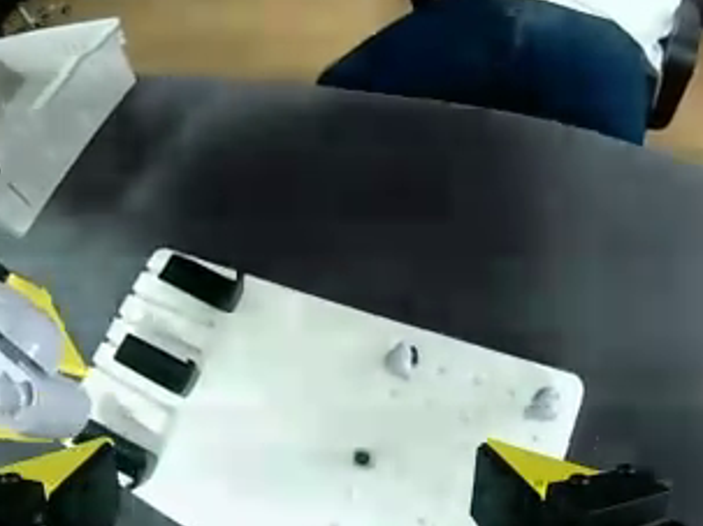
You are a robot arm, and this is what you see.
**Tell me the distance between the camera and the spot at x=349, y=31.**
66.3 inches

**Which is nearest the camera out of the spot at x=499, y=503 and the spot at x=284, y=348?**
The spot at x=499, y=503

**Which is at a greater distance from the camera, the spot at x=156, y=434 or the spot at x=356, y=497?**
The spot at x=156, y=434

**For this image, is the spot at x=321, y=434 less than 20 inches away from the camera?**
Yes

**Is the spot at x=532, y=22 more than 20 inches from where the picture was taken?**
Yes

